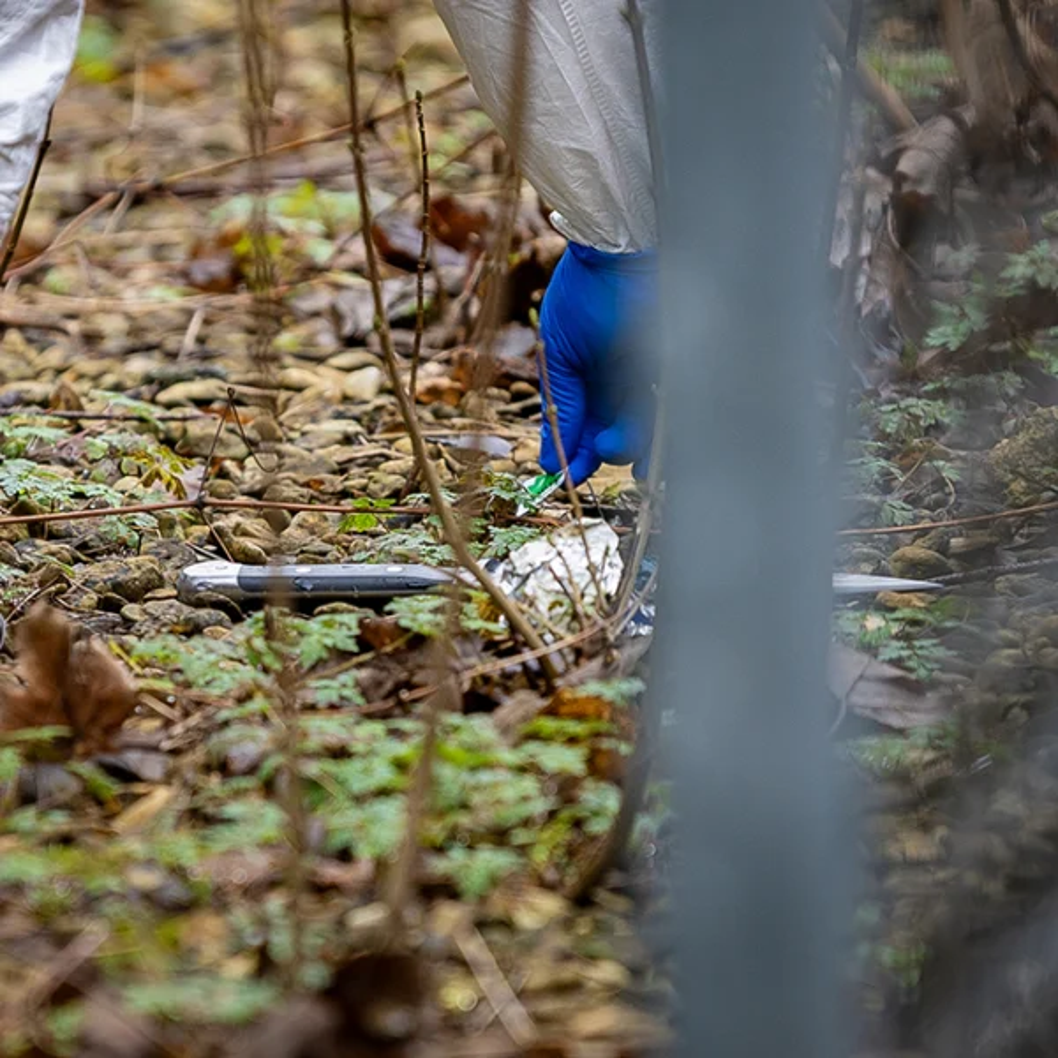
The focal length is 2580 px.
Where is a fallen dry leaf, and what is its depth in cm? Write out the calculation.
Position in the image: (882, 692)
Opposite edges: (827, 663), (940, 720)
Size in the image = √((940 - 827)² + (720 - 663)²) = 127 px
Real size ≈ 4.9 cm
Depth = focal length × real size / size in the image = 2580 × 4.9 / 127 = 99.5 cm
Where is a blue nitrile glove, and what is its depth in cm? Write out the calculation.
Position in the image: (596, 360)
Opposite edges: (589, 476), (602, 251)
Size in the image = √((602 - 589)² + (476 - 251)²) = 225 px
Real size ≈ 11.1 cm
Depth = focal length × real size / size in the image = 2580 × 11.1 / 225 = 127.3 cm
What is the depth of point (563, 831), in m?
0.983
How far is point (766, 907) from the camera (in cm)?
78.1
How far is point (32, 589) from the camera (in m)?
1.244
